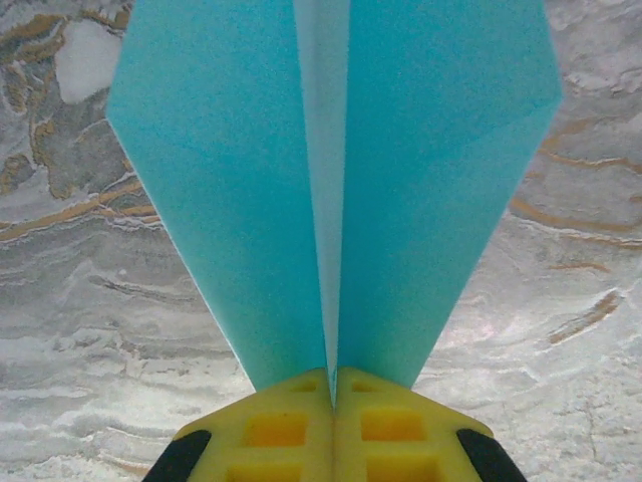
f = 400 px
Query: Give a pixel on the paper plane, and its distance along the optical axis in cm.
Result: (241, 201), 7.5 cm
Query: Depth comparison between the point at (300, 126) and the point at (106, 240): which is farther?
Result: the point at (106, 240)
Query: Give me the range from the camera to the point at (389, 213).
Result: 7.6 cm
